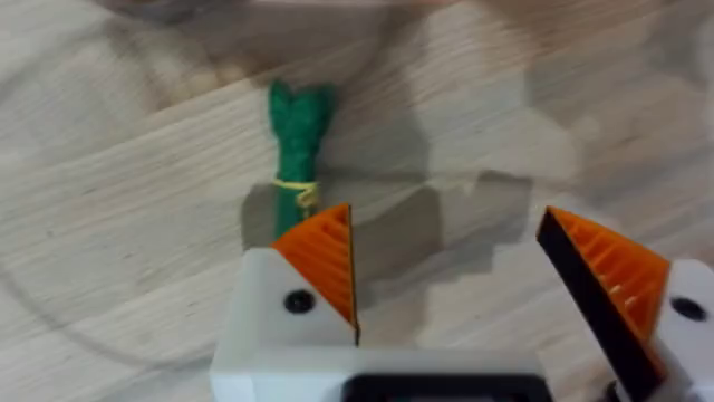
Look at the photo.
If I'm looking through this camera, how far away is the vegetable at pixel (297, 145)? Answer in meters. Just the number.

0.206

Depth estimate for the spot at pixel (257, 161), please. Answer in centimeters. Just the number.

22.7

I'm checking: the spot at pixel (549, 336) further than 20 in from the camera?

nope

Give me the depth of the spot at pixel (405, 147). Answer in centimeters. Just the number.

24.3

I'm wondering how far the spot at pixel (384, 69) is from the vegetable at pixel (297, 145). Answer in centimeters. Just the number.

6.9

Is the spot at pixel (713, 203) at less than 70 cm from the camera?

yep

